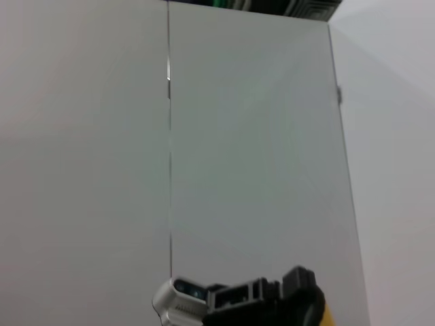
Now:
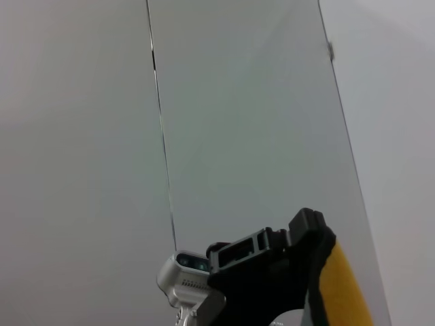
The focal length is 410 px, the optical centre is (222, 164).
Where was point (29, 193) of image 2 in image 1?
[35, 205]
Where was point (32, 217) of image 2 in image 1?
[36, 229]
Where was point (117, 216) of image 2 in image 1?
[117, 236]
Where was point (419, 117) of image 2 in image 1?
[418, 169]
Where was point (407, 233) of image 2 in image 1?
[398, 280]
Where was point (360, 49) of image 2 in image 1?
[367, 97]
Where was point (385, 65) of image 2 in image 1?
[389, 115]
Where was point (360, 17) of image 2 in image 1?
[369, 66]
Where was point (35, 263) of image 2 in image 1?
[33, 275]
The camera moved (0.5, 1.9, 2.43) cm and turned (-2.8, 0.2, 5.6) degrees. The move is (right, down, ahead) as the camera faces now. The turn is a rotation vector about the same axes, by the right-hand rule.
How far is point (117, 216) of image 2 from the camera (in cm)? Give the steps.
Match in image 1: (117, 236)
Lens distortion: small
With the camera's turn undone = (117, 236) rotated by (2.8, -0.2, -5.6) degrees = (123, 225)
Disparity in y = 225 - 216 = 9 px, too small to triangulate
Depth ≈ 72.1 cm
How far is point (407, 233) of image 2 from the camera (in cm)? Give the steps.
Match in image 1: (398, 280)
Lens distortion: small
With the camera's turn undone = (398, 280) rotated by (2.8, -0.2, -5.6) degrees = (404, 241)
Disparity in y = 241 - 233 = 8 px, too small to triangulate
Depth ≈ 73.1 cm
